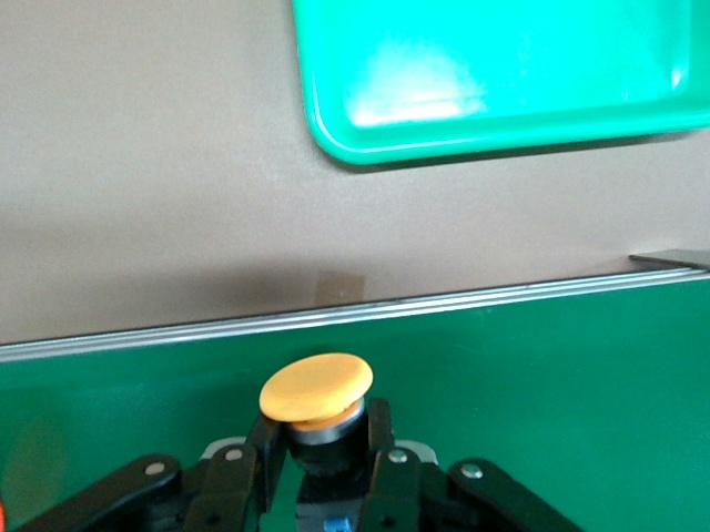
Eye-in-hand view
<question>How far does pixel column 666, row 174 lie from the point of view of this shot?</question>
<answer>The scene depth at pixel column 666, row 174 is 268 millimeters.</answer>
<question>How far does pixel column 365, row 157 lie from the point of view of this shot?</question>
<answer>The scene depth at pixel column 365, row 157 is 232 millimeters.</answer>
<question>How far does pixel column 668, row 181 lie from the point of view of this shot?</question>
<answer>The scene depth at pixel column 668, row 181 is 268 millimeters.</answer>
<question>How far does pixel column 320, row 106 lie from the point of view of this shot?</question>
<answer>The scene depth at pixel column 320, row 106 is 228 millimeters.</answer>
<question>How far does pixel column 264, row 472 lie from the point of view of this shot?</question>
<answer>The scene depth at pixel column 264, row 472 is 124 millimeters.</answer>
